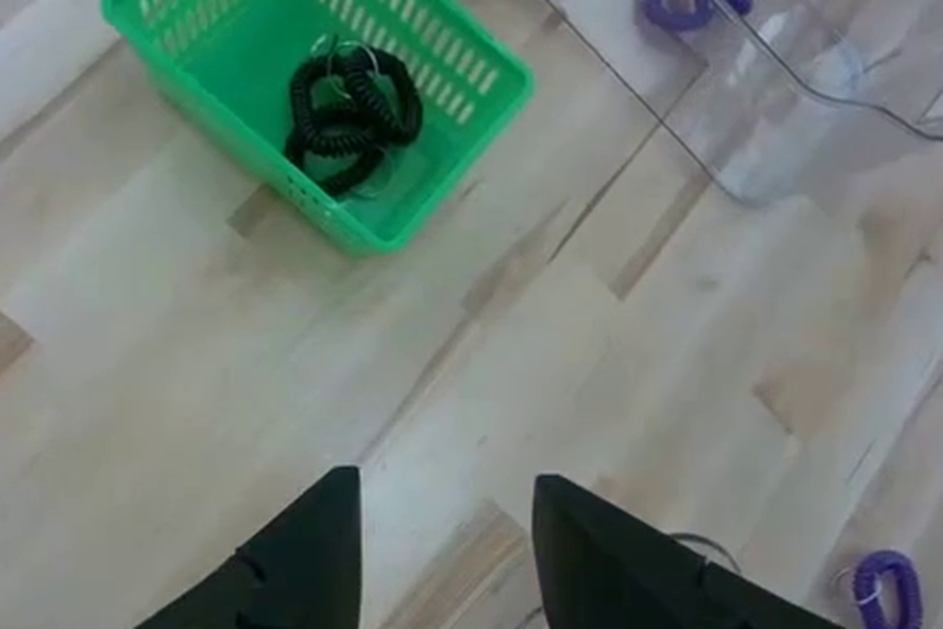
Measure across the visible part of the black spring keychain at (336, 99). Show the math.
True span ≈ 6.0 cm
Edges: (305, 61), (385, 158)
Span in pixels = √((385 − 305)² + (158 − 61)²) = 126 px
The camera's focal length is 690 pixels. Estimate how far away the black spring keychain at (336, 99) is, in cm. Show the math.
Distance from the camera = focal length × true span / span in pixels = 690 × 6.0 / 126 = 32.9 cm
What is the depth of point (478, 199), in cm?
38.2
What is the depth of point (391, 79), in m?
0.343
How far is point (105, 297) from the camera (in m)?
0.329
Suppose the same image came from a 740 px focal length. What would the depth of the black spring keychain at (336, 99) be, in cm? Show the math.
Distance from the camera = focal length × true span / span in pixels = 740 × 6.0 / 126 = 35.2 cm
